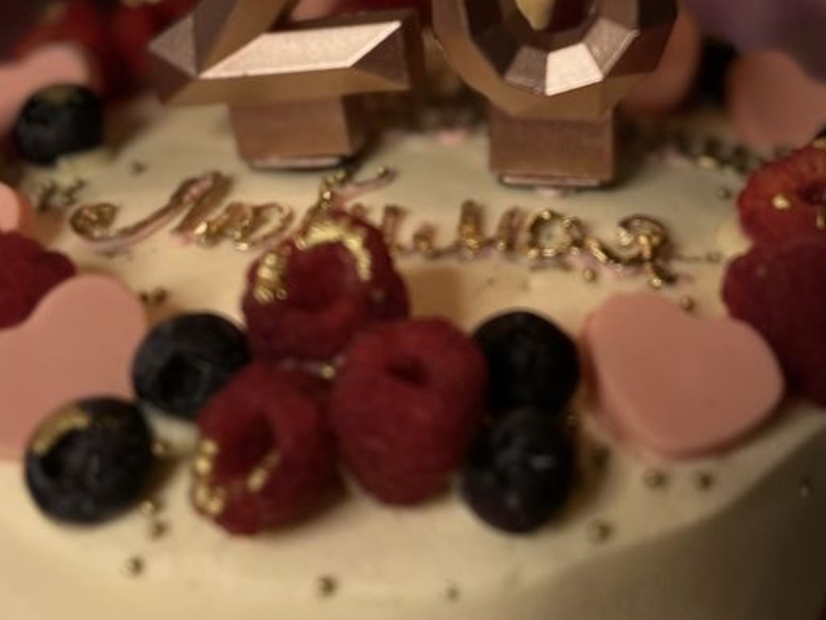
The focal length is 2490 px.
Need depth of the pink fondant heart seen at [678, 376] from the camera. Measure in mm.
329 mm
Say which is more distant from the camera: the raspberry seen at [408, 406] or the spot at pixel [606, 190].
the spot at pixel [606, 190]
Need depth of the spot at pixel [700, 491] from the camera. Measure in mm.
326 mm
Tell me if the spot at pixel [775, 440] is nearer to the camera than 420 mm.
yes
Looking at this photo, what's the depth of the spot at pixel [138, 160] (mm)?
372 mm
